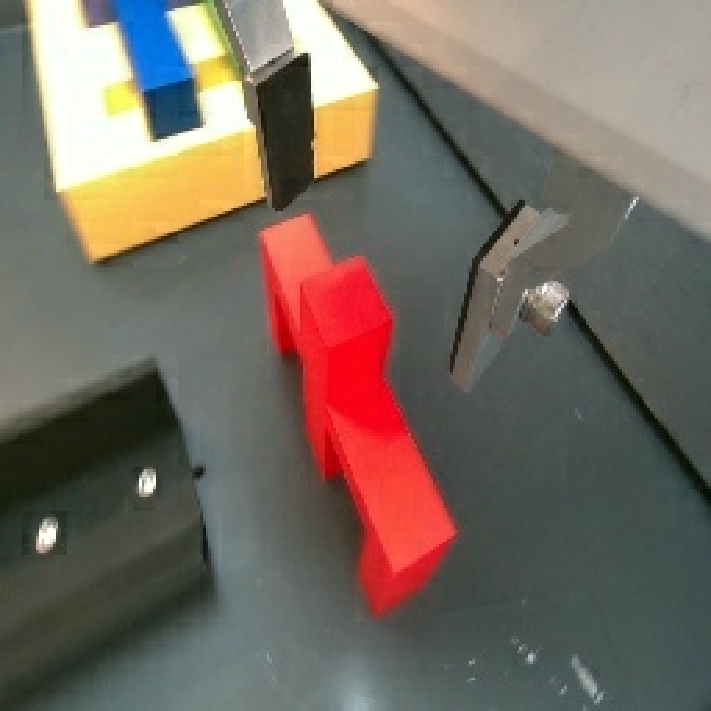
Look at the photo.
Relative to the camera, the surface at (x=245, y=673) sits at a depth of 20.9 centimeters.
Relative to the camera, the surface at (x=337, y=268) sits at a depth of 19.1 centimeters.
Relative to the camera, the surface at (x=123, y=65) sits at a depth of 33.4 centimeters.
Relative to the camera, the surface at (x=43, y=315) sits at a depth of 29.4 centimeters.
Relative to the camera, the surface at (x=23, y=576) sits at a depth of 21.6 centimeters.
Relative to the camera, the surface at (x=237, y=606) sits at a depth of 22.2 centimeters.
